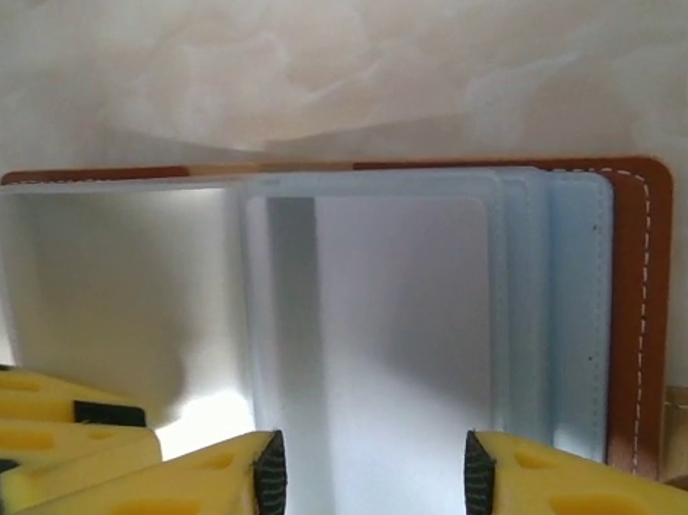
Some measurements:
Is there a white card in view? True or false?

true

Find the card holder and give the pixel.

[628, 310]

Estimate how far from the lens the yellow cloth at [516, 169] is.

no yellow cloth in view

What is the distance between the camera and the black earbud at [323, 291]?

not in view

